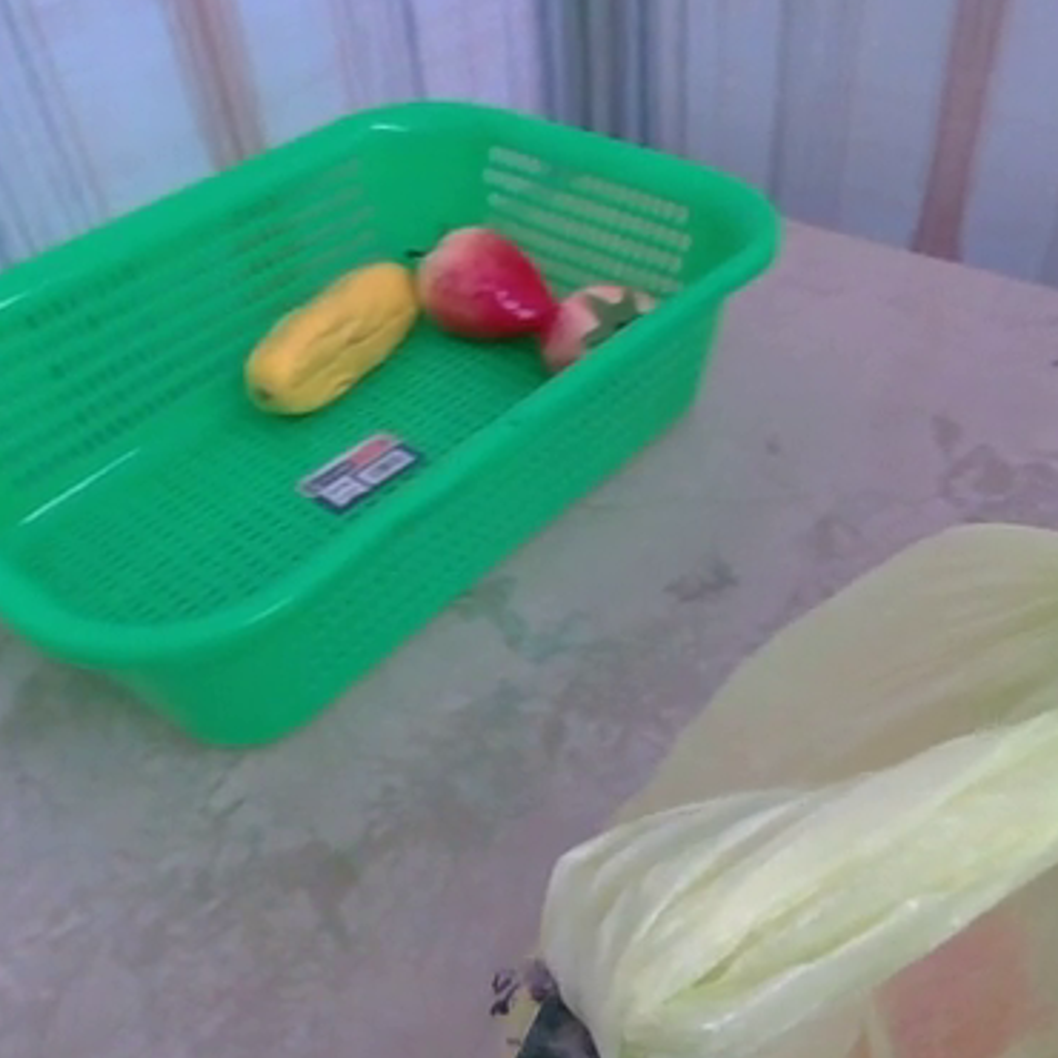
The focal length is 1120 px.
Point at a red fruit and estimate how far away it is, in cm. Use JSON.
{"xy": [484, 290], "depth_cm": 57.6}
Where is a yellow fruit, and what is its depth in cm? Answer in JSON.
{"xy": [338, 335], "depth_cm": 55.0}
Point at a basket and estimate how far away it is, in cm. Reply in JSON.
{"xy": [52, 427], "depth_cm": 51.1}
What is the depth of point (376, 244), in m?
0.619
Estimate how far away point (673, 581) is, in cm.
47.9
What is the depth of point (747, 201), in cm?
51.2
